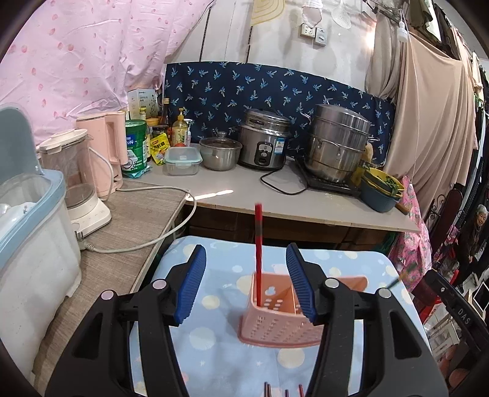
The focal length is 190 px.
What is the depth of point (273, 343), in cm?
24.9
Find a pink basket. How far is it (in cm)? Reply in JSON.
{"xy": [279, 324], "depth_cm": 20.6}
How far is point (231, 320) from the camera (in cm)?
29.6
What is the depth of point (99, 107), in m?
0.472
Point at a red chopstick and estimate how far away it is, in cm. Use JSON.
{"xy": [259, 287], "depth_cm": 23.0}
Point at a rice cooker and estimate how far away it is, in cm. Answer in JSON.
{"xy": [263, 134], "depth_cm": 76.3}
